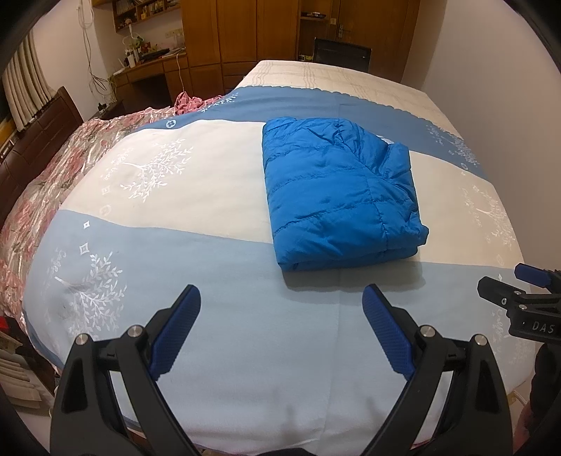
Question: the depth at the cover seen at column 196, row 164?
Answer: Around 43.8 centimetres.

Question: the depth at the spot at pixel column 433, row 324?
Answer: Around 27.0 centimetres.

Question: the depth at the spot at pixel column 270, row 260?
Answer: Around 32.5 centimetres.

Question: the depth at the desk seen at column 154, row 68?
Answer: Around 145.4 centimetres.

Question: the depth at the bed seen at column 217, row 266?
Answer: Around 32.0 centimetres.

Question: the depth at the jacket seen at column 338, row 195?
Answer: Around 29.3 centimetres.

